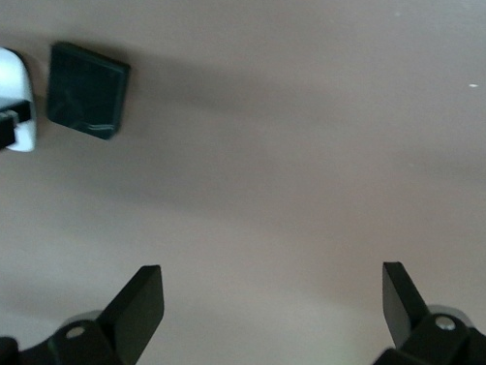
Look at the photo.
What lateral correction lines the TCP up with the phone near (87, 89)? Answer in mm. left by 194 mm
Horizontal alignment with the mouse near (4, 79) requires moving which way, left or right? left
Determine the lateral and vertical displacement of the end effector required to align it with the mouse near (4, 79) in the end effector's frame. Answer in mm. left by 282 mm, up by 89 mm
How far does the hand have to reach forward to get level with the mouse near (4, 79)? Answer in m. approximately 0.224 m
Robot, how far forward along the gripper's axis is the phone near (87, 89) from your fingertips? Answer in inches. approximately 8.5 in
